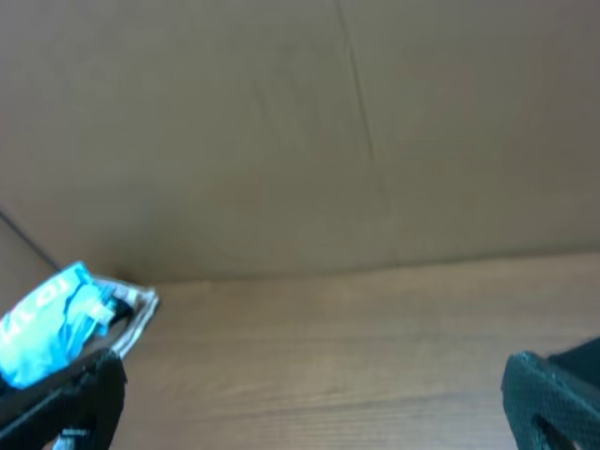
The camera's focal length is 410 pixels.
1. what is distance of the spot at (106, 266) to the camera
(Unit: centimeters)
96.7 cm
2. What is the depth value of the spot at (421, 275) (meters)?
0.708 m
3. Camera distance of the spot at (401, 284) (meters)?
0.706 m
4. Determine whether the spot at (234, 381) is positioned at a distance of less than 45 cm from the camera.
No
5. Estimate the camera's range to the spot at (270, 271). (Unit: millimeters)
840 mm
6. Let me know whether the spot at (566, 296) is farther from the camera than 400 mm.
Yes
